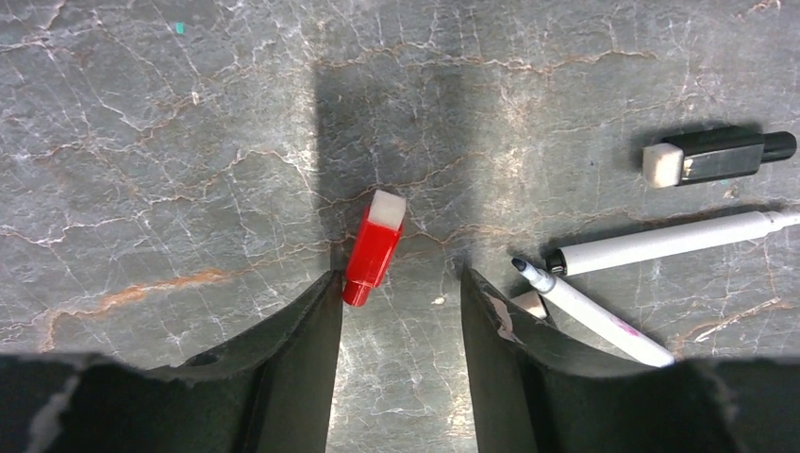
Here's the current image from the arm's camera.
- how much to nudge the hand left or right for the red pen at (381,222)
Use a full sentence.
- The off-center distance of the red pen at (381,222) from the gripper centerline is 6 millimeters left.
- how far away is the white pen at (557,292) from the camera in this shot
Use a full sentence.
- In camera coordinates, the white pen at (557,292) has a depth of 145 millimeters.
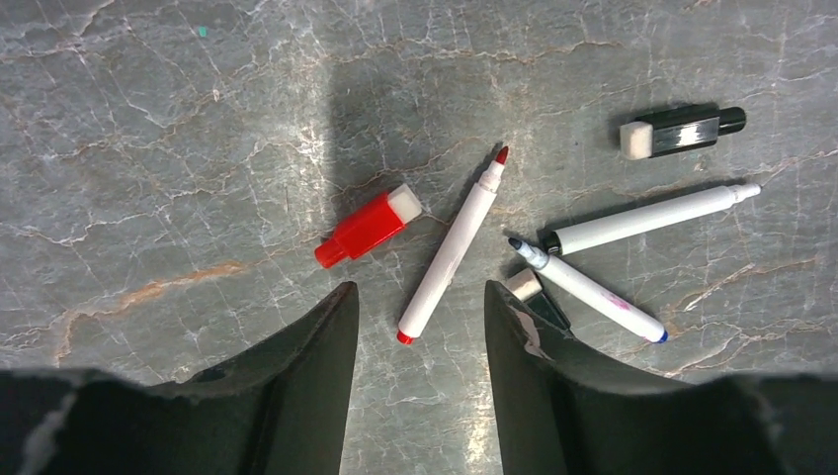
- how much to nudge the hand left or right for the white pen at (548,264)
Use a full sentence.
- The off-center distance of the white pen at (548,264) from the gripper centerline is 49 millimeters right.
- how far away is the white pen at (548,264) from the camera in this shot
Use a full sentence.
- In camera coordinates, the white pen at (548,264) has a depth of 164 millimeters.
